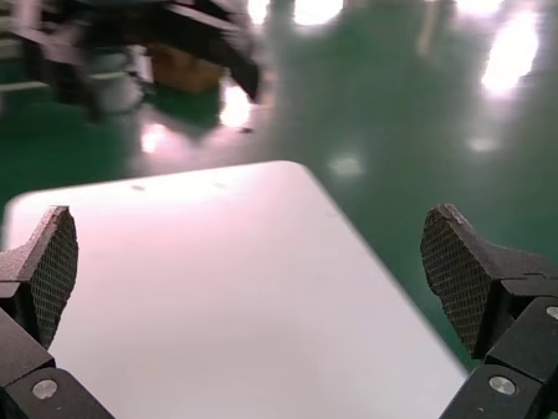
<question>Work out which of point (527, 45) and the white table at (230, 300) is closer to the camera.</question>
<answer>Pretty sure it's the white table at (230, 300).</answer>
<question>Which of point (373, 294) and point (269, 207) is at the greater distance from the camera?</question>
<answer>Point (269, 207) is further away.</answer>
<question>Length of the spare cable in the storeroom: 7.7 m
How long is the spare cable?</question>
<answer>7.7 m</answer>
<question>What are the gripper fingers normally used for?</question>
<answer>Grasping and holding objects</answer>
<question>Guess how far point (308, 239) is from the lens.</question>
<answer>0.817m.</answer>
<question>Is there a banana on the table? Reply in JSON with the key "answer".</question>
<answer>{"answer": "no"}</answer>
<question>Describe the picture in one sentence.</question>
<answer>A robot gripper's two dark, textured fingers are open over a bare white tabletop, with a shiny green floor and blurry dark equipment behind it.</answer>
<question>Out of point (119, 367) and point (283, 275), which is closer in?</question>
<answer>Pretty sure it's point (119, 367).</answer>
